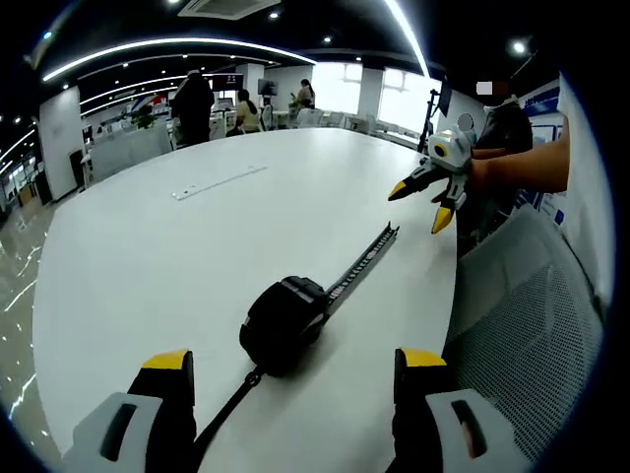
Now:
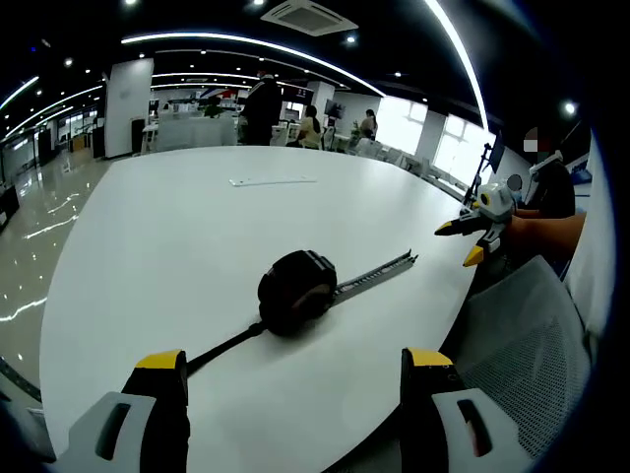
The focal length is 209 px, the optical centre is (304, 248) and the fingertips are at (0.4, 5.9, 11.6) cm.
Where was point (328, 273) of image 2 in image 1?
[318, 302]
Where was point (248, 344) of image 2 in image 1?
[250, 397]
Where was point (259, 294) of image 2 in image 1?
[243, 346]
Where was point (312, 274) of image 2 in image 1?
[300, 309]
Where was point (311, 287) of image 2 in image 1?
[305, 326]
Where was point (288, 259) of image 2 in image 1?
[265, 300]
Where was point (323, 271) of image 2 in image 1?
[312, 303]
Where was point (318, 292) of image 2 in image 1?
[312, 324]
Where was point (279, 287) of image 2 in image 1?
[265, 334]
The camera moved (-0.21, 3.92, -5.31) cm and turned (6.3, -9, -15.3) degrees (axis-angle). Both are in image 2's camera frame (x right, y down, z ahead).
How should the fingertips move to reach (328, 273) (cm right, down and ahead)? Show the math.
In image 1: (318, 302)
Lens distortion: small
Corrected for the turn = (318, 302) rotated by (-6.3, 9, 15.3) degrees = (333, 335)
Shift in y = 335 - 273 = 62 px
Pixels from centre = 335 - 248 = 87 px
Depth = (focal length * move down - pixels from centre * move ahead) / shift = (209 * 3.92 - 87 * (-5.31)) / 62 = (819.28 - (-461.97)) / 62 = 1281.25 / 62 = 20.7 cm
Right of the camera = (x - centre x) * depth / focal length = (328 - 304) * 20.7 / 209 = 2.4 cm
Down from the camera = (y - centre y) * depth / focal length = (273 - 248) * 20.7 / 209 = 2.5 cm
Offset = (right, down, depth) - fingertips = (2.4, 2.5, 20.7) - (0.4, 5.9, 11.6) = (2.0, -3.4, 9.1) cm
If I closed now, would that point be between the fingertips? no
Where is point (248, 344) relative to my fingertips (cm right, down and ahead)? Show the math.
In image 1: (250, 397)
Lens distortion: too large to triangulate
Estimated depth ≈ 20.4 cm
Right of the camera ≈ -6.0 cm
Down from the camera ≈ 10.3 cm
Offset = (right, down, depth) - fingertips = (-6.0, 10.3, 20.4) - (0.4, 5.9, 11.6) = (-6.4, 4.4, 8.8) cm
If I closed now, would that point be between the fingertips? no
